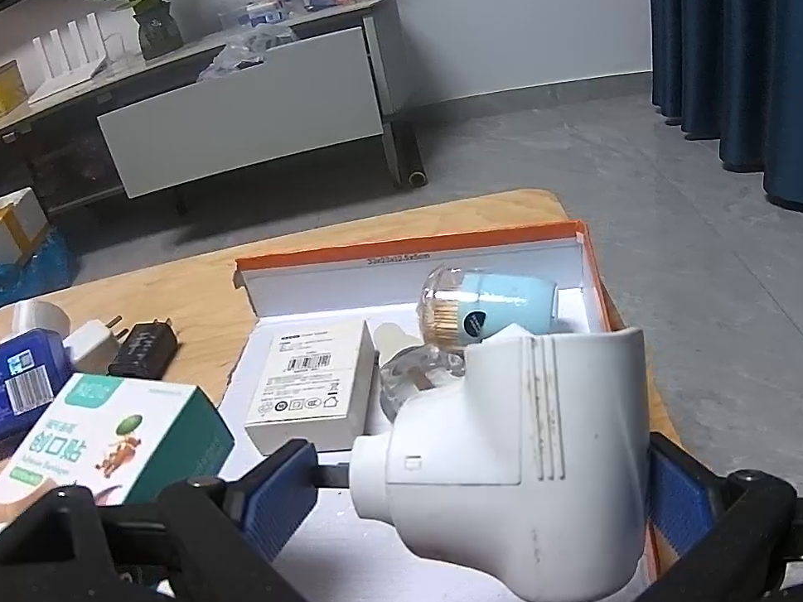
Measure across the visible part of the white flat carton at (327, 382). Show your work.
Real size ≈ 6.5 cm
Edges: (255, 386), (374, 381)
Size in the image = √((374 − 255)² + (386 − 381)²) = 119 px
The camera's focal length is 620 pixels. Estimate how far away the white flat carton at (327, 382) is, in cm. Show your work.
Depth = focal length × real size / size in the image = 620 × 6.5 / 119 = 33.9 cm
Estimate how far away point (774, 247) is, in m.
1.050
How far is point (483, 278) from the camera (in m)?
0.328
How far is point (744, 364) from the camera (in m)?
0.834
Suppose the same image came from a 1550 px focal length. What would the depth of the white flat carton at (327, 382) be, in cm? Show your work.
Depth = focal length × real size / size in the image = 1550 × 6.5 / 119 = 84.7 cm
